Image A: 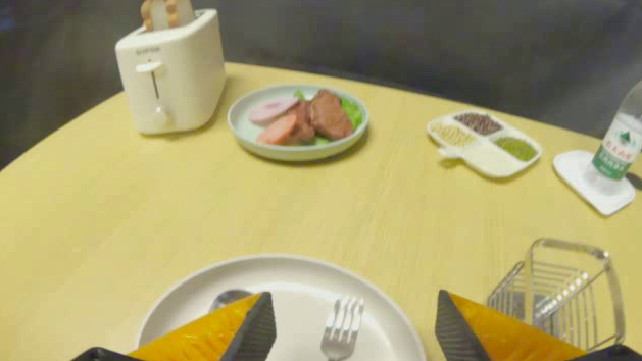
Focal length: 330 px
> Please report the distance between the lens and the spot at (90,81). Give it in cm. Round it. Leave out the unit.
72
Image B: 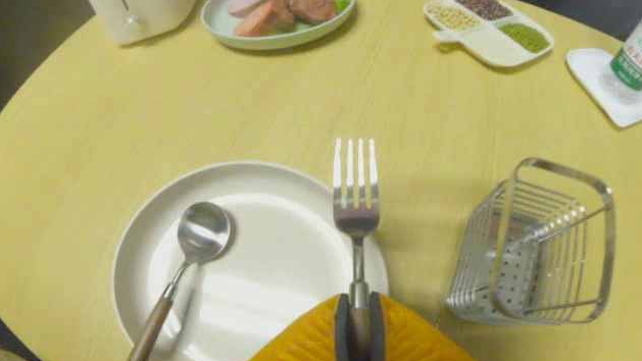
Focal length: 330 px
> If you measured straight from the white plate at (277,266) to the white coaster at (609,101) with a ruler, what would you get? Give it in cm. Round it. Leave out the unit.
44
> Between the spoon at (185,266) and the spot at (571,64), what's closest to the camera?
spoon at (185,266)
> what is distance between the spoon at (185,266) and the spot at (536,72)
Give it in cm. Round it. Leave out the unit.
45
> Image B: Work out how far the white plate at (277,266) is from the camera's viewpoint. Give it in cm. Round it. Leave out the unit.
24
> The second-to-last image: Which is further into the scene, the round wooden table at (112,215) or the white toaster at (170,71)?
white toaster
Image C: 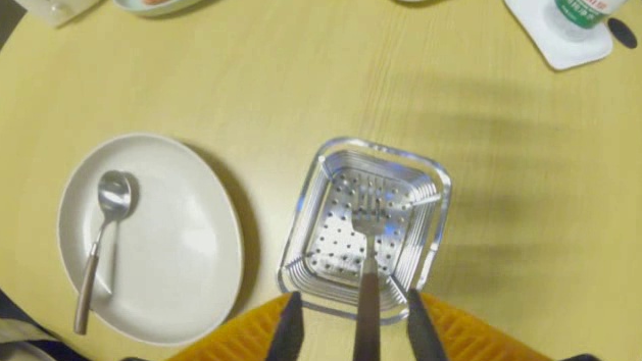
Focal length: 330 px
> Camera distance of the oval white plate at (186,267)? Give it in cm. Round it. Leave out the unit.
28
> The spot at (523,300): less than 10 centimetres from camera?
nope
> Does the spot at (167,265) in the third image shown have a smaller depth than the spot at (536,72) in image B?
yep
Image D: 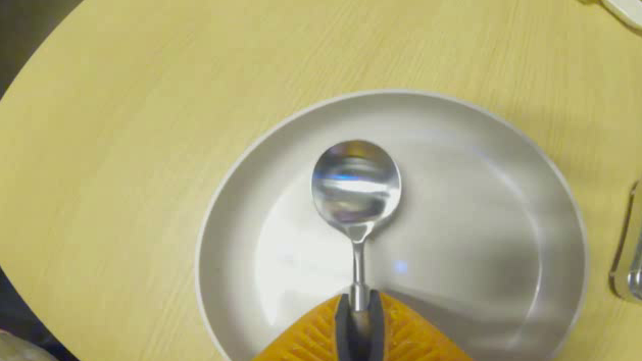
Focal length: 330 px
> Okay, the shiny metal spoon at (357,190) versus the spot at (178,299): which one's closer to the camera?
shiny metal spoon at (357,190)
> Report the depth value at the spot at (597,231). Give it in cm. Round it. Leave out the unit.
16
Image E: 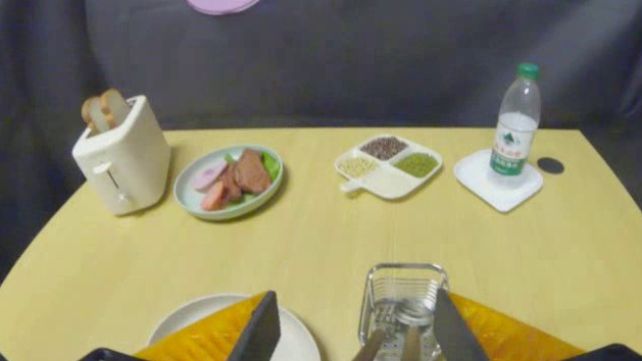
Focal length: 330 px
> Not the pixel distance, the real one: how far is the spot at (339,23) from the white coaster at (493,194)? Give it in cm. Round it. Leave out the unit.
49
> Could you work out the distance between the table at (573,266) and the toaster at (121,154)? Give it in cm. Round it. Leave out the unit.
72
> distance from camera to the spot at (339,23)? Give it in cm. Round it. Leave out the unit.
62
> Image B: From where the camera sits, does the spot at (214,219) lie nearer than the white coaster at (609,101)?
yep
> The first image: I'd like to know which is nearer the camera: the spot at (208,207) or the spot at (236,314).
spot at (236,314)
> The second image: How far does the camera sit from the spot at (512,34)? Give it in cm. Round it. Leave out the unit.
35
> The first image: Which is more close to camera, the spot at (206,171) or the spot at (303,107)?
spot at (206,171)
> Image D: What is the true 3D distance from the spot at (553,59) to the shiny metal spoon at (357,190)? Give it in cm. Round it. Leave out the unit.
21
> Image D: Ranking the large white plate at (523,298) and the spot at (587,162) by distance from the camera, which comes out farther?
spot at (587,162)
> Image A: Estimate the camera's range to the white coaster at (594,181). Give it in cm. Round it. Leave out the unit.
38
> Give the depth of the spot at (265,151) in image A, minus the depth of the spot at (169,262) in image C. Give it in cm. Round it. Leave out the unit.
15
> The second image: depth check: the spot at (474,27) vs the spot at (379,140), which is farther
spot at (474,27)
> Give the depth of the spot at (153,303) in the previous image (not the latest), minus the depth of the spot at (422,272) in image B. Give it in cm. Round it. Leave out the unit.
-4
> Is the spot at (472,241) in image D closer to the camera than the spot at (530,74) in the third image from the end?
yep
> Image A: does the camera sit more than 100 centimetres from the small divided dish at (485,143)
nope
